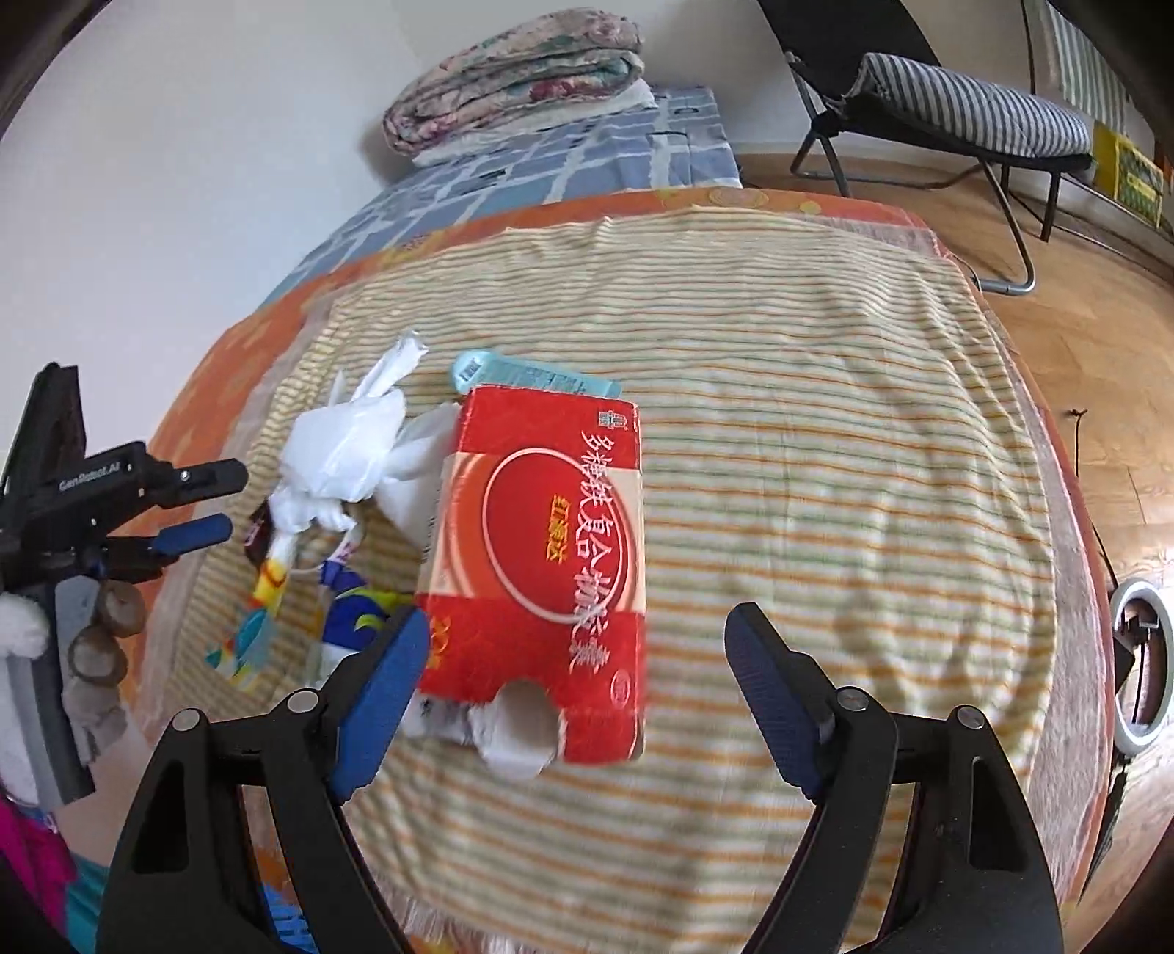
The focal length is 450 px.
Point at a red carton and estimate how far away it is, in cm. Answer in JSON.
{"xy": [532, 577], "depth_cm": 15.6}
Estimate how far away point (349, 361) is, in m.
0.33
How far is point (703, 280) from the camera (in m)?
0.27
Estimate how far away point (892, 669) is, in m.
0.12
